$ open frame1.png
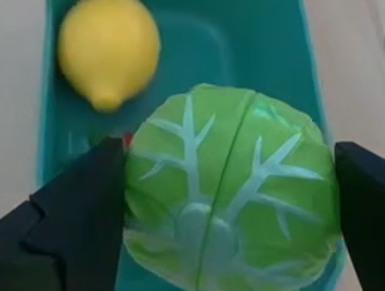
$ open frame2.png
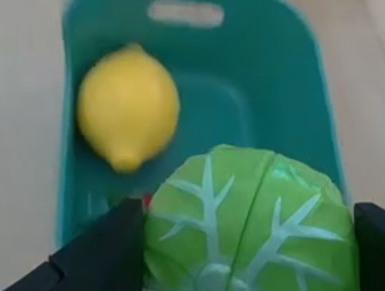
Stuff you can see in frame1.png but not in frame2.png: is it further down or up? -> Down.
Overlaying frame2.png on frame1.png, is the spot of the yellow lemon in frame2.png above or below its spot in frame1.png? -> Below.
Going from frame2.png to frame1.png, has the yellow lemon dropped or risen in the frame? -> Risen.
